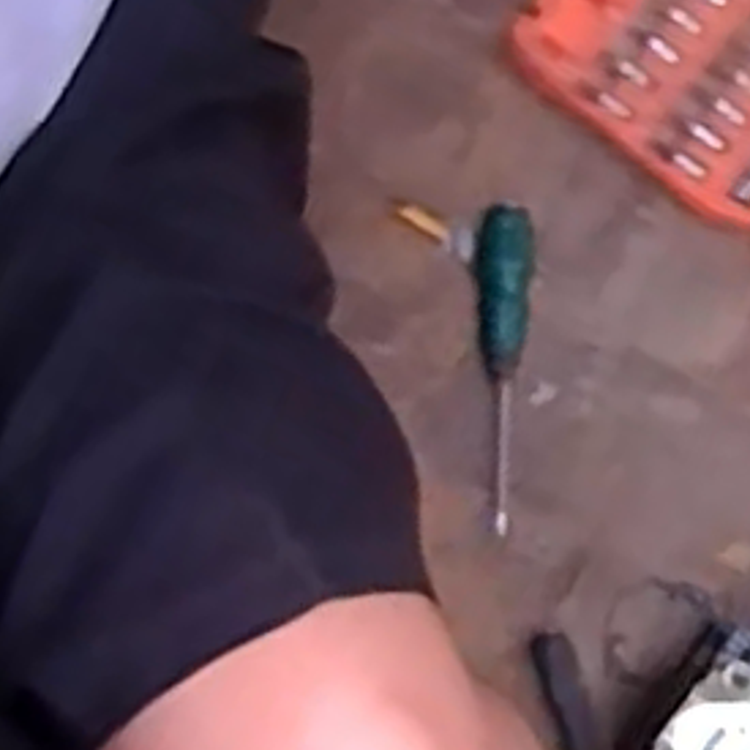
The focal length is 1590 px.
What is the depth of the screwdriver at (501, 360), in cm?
95.1
